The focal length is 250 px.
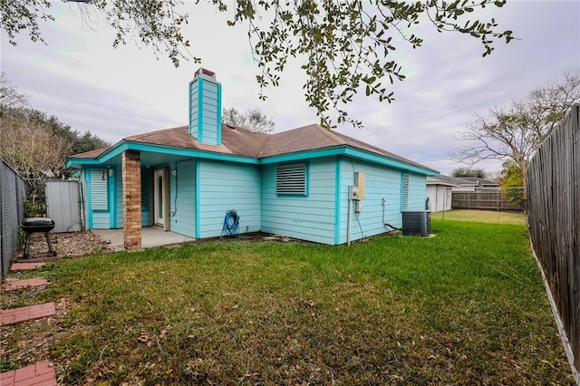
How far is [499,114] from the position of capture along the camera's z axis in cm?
1848

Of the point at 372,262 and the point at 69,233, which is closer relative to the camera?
the point at 372,262

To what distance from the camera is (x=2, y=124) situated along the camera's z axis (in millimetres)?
13852

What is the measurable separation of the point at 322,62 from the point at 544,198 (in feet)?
12.4

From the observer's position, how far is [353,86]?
2129mm

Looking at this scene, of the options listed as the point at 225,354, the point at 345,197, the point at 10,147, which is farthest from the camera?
the point at 10,147

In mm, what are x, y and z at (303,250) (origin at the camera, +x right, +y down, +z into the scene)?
(298, 1305, 5695)

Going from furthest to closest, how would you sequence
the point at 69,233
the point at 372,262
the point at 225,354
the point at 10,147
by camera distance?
the point at 10,147 → the point at 69,233 → the point at 372,262 → the point at 225,354

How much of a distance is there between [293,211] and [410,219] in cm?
406

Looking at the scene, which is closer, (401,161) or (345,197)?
(345,197)

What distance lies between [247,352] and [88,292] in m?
2.58

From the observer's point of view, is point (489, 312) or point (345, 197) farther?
point (345, 197)

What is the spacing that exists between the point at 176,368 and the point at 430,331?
2.37 meters

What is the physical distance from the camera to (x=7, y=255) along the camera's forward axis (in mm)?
4070

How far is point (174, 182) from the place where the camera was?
314 inches

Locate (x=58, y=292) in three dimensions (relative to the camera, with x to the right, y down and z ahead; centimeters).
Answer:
(-304, 130, 330)

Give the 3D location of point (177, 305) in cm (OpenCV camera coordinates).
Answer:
(-133, 133, 296)

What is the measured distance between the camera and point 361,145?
8844mm

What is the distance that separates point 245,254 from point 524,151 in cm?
2259

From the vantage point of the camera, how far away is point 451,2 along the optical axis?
64.9 inches

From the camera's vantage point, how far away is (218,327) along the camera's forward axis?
2531 millimetres

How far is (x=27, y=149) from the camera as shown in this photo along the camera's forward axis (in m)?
14.2

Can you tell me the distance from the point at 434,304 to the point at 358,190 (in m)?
3.78
